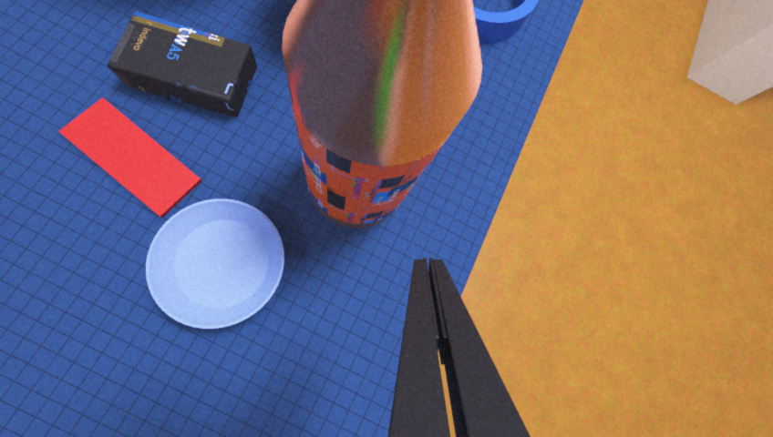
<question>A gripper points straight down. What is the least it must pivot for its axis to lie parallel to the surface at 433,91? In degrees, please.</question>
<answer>Roughly 29 deg.</answer>
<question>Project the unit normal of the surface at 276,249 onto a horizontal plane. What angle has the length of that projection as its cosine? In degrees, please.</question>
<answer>Roughly 43 deg.</answer>
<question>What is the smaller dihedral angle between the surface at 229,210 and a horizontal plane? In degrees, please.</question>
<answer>Roughly 46 deg.</answer>
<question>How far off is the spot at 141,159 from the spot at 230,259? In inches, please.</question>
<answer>Roughly 3 in.</answer>
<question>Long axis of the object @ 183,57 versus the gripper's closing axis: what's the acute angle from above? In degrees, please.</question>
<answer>Roughly 14 deg.</answer>
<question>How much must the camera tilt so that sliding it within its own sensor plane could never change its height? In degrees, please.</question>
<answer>Roughly 16 deg.</answer>
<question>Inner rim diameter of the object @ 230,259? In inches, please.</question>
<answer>Roughly 3 in.</answer>
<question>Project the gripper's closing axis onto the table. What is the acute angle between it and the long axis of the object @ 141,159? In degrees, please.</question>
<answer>Roughly 39 deg.</answer>
